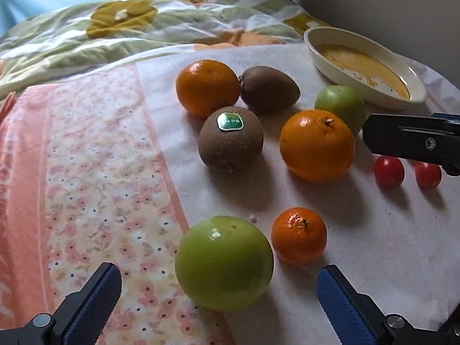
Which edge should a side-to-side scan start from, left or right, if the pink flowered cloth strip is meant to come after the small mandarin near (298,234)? Right.
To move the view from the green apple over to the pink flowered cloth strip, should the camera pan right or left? Left.
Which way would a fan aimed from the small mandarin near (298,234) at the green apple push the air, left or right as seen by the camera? Left.
